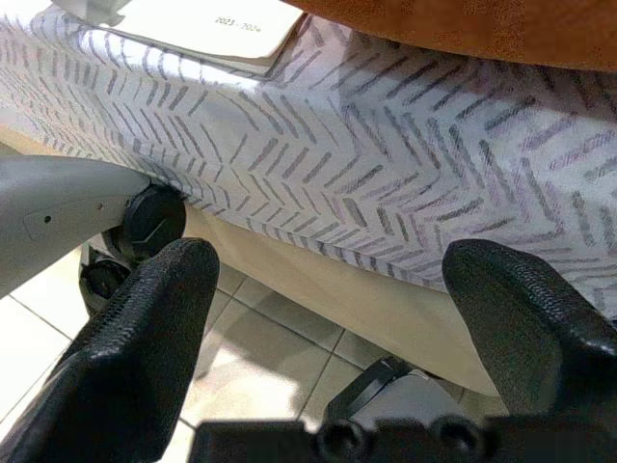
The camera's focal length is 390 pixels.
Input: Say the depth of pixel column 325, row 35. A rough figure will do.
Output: About 23 centimeters.
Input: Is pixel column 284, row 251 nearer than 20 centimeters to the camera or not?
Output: No
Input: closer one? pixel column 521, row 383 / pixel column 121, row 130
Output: Pixel column 521, row 383.
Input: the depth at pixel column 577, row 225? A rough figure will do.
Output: 20 centimeters from the camera.
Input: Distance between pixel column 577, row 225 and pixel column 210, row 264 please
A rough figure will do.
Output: 19 centimeters
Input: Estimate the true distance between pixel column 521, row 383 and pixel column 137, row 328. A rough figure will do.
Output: Estimated: 7 centimeters.
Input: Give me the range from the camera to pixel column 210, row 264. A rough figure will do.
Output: It's roughly 10 centimeters from the lens.
